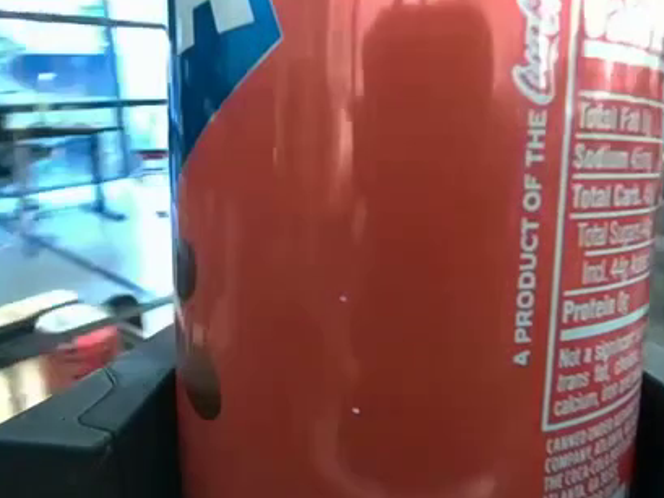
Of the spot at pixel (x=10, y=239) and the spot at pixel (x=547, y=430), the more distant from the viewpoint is the spot at pixel (x=10, y=239).
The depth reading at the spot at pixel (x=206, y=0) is 2.3 inches.
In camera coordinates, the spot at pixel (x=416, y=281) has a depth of 2.1 inches.
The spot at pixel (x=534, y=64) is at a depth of 2.1 inches.
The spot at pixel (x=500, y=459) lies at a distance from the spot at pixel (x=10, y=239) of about 173.4 inches.
